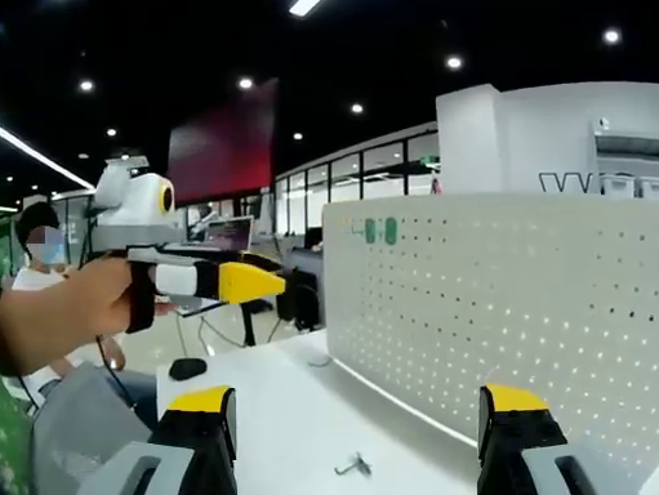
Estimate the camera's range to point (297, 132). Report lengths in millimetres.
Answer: 4636 millimetres
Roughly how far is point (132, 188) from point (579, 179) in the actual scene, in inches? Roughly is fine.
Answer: 112 inches
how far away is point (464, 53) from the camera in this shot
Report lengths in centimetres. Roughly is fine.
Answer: 218 centimetres
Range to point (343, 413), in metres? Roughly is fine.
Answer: 0.42 metres
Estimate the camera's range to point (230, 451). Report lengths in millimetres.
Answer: 76 millimetres
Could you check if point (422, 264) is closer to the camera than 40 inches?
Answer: Yes
